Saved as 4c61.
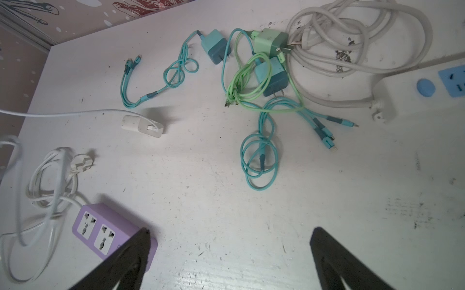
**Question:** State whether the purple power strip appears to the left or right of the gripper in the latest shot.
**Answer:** left

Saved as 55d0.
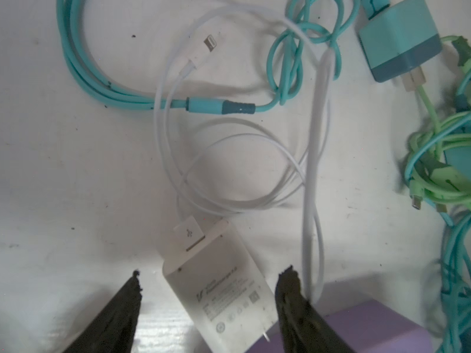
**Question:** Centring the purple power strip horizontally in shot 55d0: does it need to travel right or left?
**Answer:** left

